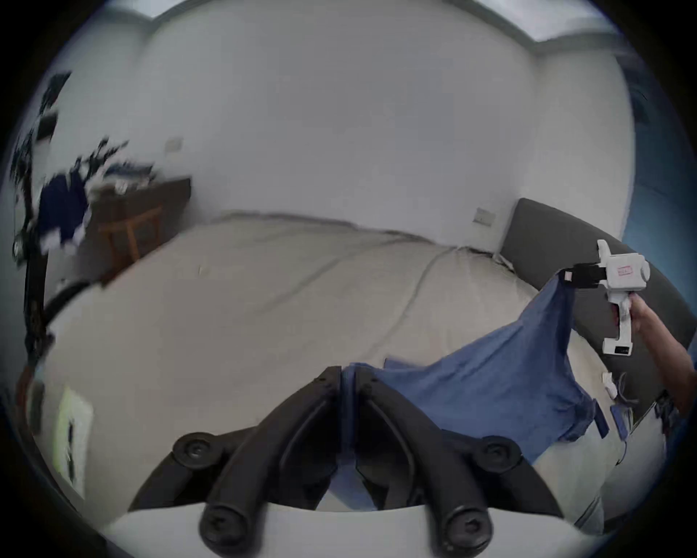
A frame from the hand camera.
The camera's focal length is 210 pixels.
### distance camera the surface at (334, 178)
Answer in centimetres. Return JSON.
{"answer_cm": 109.1}

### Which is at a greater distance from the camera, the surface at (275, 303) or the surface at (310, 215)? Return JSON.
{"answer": "surface at (310, 215)"}

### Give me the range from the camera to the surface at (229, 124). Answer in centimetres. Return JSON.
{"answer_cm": 86.8}

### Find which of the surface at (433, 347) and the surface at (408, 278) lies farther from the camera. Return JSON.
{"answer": "surface at (408, 278)"}

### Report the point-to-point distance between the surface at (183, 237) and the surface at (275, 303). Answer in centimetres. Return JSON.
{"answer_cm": 70.3}

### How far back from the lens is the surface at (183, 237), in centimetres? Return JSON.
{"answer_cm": 76.2}

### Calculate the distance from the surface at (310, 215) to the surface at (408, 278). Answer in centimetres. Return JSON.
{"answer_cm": 75.0}

